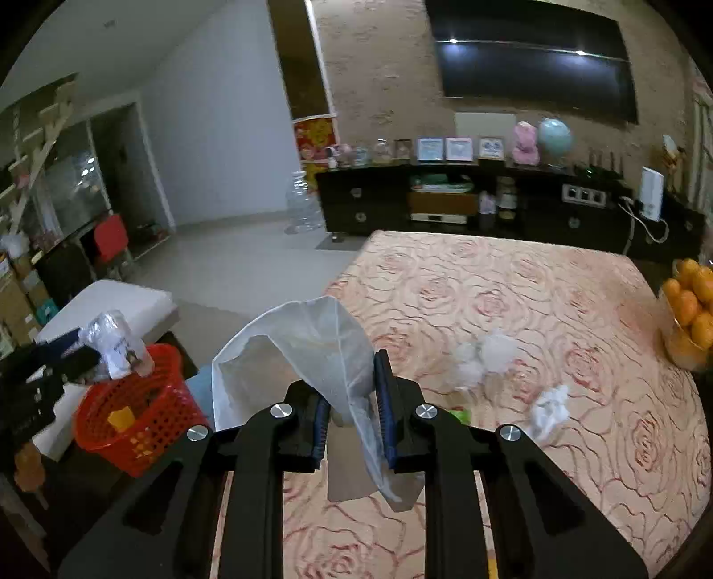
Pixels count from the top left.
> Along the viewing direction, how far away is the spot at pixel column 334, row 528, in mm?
about 171 mm
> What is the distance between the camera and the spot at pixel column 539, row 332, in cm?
about 30.8 cm
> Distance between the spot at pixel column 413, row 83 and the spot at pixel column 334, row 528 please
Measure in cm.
about 185.8 cm
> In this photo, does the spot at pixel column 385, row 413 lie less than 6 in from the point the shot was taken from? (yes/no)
yes
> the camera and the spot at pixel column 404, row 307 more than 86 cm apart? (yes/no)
no
